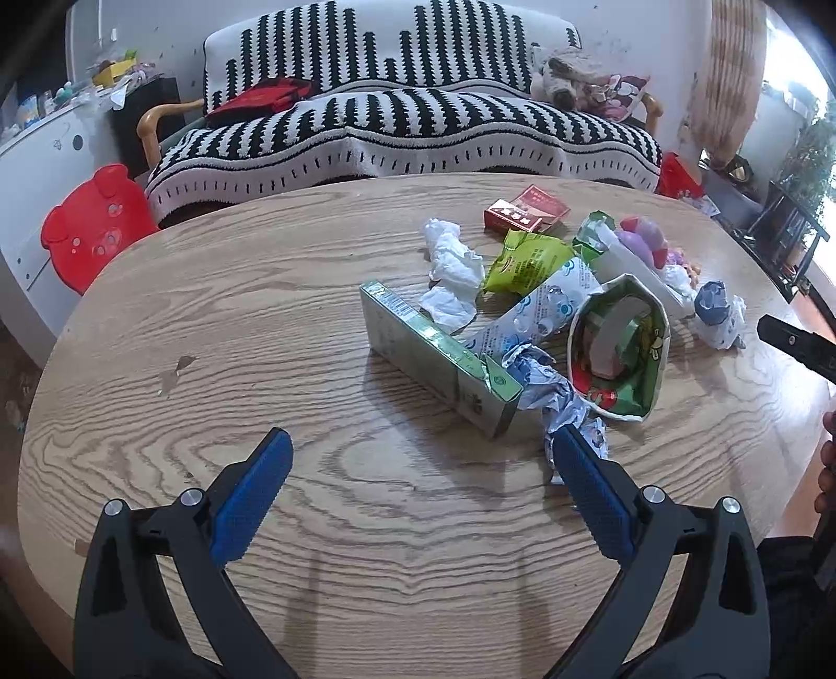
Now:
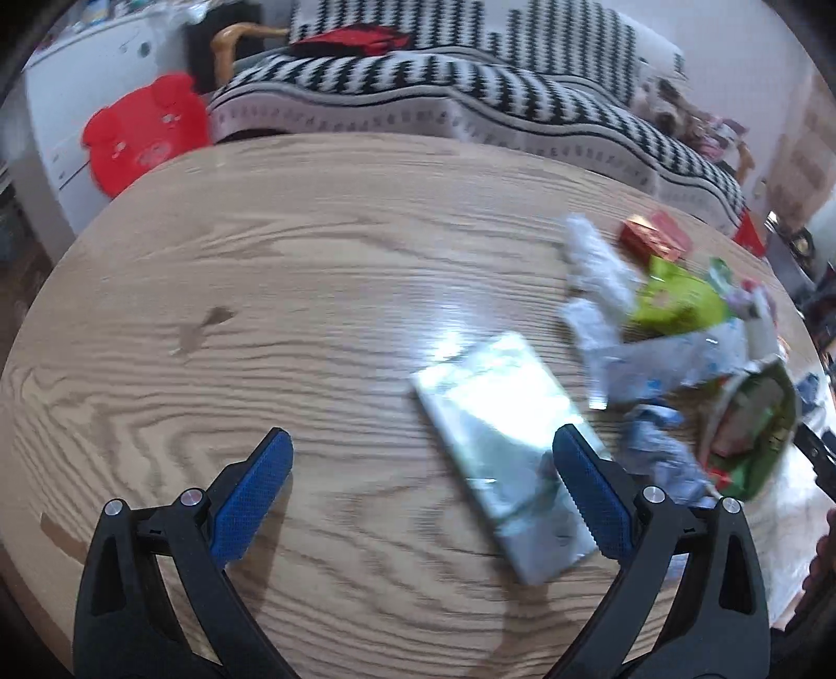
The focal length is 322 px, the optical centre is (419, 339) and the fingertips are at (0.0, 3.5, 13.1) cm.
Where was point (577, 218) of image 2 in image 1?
[434, 222]
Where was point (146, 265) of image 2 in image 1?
[125, 339]
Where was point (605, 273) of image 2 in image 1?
[447, 262]
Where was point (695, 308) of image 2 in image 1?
[537, 262]
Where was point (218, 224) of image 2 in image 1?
[175, 296]
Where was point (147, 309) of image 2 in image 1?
[133, 370]
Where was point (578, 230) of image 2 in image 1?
[434, 233]
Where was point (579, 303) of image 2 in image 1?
[432, 291]
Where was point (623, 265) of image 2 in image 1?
[469, 249]
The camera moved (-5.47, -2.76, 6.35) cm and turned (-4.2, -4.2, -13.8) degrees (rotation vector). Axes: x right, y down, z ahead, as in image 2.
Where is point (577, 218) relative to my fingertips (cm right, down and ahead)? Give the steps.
Same point in image 1: (434, 222)
Lens distortion: too large to triangulate
Estimated depth ~ 20.2 cm
Right of the camera ~ 11.5 cm
Down from the camera ~ -8.8 cm
From the fingertips = (right, down, depth) - fingertips = (11.5, -8.8, 20.2) - (0.0, 3.5, 13.1) = (11.5, -12.3, 7.1) cm
Would closing now pinch that exact spot? no
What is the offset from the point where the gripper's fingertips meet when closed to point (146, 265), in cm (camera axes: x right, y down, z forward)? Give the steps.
Same point in image 1: (125, 339)
Lens distortion: too large to triangulate
Estimated depth ~ 17.6 cm
Right of the camera ~ -21.0 cm
Down from the camera ~ -5.7 cm
From the fingertips = (right, down, depth) - fingertips = (-21.0, -5.7, 17.6) - (0.0, 3.5, 13.1) = (-21.0, -9.2, 4.5) cm
Would closing now pinch that exact spot? no
